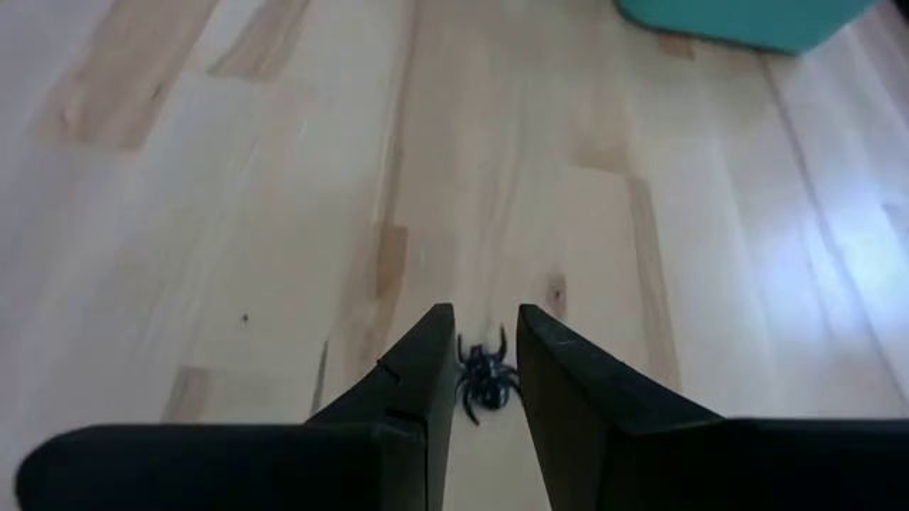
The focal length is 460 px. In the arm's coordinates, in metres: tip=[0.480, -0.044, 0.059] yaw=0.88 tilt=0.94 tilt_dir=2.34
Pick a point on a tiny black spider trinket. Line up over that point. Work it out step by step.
Tiny black spider trinket: at (487, 376)
Going straight down, the gripper lands at: (455, 393)
Gap right in the picture ≈ 0.011 m
Gap up in the picture ≈ 0.005 m
Picture right, in the arm's axes = (cos(yaw), sin(yaw)) = (cos(0.88), sin(0.88)) = (0.637, 0.771)
Picture up, in the arm's axes = (-sin(yaw), cos(yaw)) = (-0.771, 0.637)
Move = gap right * picture right + gap up * picture up = 0.011 * (0.637, 0.771) + 0.005 * (-0.771, 0.637) = (0.003, 0.012) m
Goal = tip + move = (0.480, -0.044) + (0.003, 0.012) = (0.483, -0.032) m
Length of the move = sqrt(0.003^2 + 0.012^2) = 0.012 m
Already lined up (within 0.02 m)? 0.012 < 0.02, so yes
